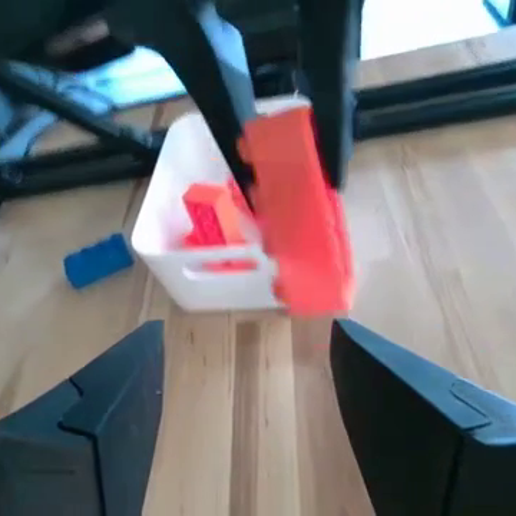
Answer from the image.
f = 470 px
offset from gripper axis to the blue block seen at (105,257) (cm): left by 11, down by 10
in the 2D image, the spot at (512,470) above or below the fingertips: below
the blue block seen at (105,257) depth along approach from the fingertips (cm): 33
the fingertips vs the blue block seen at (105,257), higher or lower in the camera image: lower
